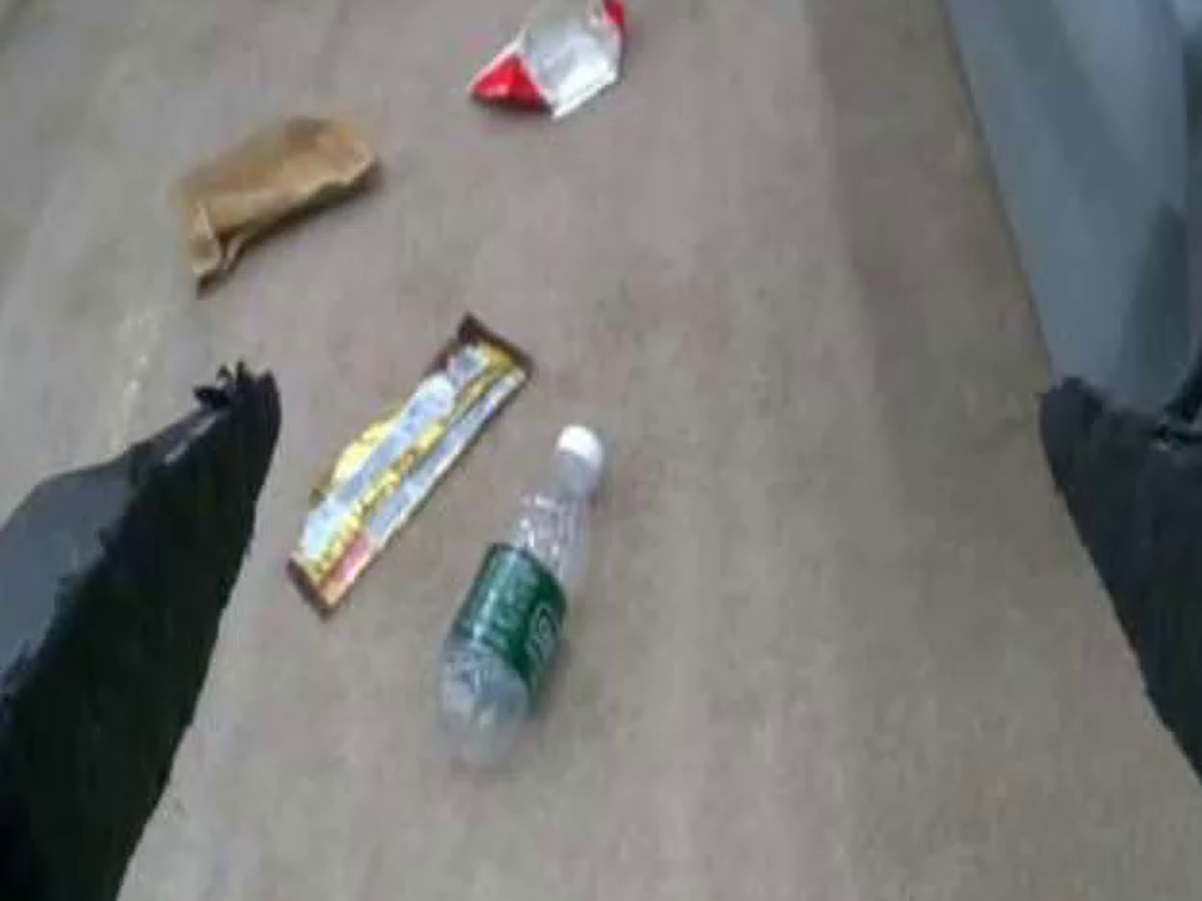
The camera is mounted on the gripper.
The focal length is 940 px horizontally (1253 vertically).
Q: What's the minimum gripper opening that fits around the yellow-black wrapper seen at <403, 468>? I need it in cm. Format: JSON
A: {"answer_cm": 7.3}
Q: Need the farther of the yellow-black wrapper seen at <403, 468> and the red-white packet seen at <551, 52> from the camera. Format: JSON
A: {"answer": "red-white packet"}
